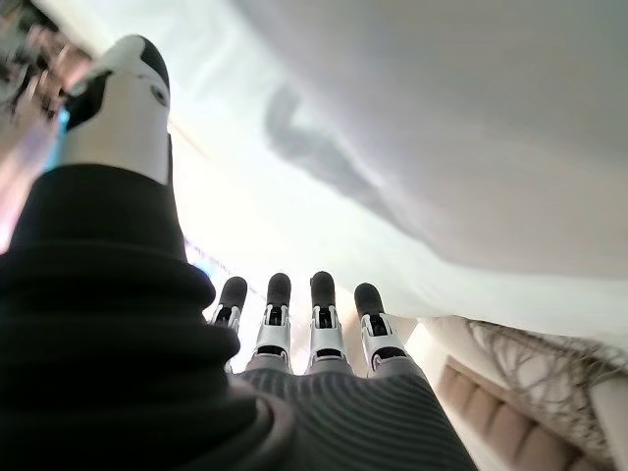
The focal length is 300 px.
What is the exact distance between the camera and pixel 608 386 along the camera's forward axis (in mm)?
657

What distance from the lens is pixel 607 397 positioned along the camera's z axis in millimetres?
659

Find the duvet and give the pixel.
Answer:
(443,147)
